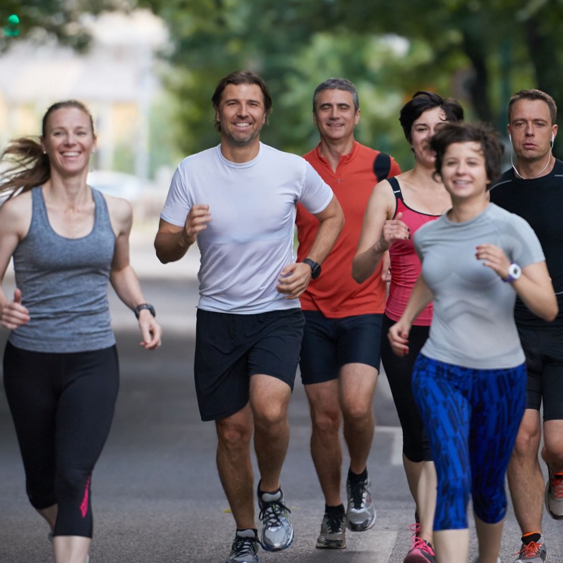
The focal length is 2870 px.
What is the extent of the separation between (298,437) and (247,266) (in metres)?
8.64

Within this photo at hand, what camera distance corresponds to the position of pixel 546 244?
12644 mm

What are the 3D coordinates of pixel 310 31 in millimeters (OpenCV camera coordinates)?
(748, -6448, 74140)

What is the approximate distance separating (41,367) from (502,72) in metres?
48.7

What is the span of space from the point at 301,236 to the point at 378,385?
1397 centimetres

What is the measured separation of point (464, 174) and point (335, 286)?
3.54m

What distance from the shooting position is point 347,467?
17904 mm

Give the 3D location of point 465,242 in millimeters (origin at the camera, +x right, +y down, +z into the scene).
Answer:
(645, -135, 10085)

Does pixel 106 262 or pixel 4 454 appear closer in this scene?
pixel 106 262

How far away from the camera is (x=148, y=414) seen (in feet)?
76.9

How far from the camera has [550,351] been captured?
12727mm

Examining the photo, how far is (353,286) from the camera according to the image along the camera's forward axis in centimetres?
1355

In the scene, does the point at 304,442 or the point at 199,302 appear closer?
the point at 199,302

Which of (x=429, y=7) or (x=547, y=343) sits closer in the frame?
(x=547, y=343)

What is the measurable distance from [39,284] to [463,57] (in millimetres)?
58898

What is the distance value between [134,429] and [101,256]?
11.3 meters

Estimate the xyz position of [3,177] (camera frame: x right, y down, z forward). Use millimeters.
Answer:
(-1117, -418, 11555)

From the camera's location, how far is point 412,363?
12.6m

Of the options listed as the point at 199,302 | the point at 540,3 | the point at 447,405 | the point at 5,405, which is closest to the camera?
the point at 447,405

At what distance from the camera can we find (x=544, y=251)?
12.7m

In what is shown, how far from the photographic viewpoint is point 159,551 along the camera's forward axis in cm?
1353

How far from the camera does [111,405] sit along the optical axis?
35.4 ft

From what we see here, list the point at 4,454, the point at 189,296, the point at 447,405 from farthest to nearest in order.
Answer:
the point at 189,296, the point at 4,454, the point at 447,405
